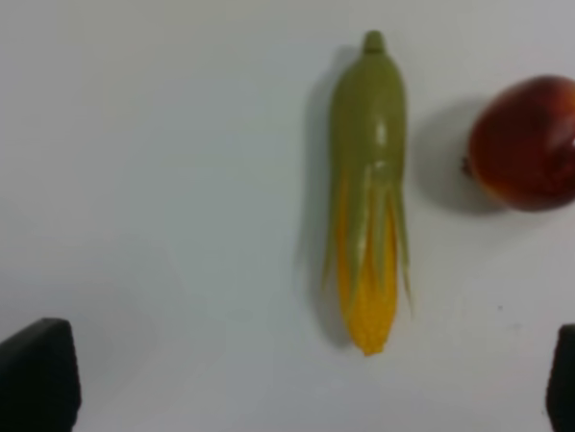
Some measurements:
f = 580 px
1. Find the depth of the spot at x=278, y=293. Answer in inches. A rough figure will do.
~15 inches
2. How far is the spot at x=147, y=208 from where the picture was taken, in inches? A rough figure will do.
~16 inches
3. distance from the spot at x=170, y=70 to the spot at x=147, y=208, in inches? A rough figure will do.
~4 inches
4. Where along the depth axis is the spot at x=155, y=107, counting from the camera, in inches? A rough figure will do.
~16 inches
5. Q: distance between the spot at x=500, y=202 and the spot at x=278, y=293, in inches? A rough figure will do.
~6 inches
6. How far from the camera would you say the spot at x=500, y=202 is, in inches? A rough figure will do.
~13 inches
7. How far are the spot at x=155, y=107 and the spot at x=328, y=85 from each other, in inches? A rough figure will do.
~5 inches
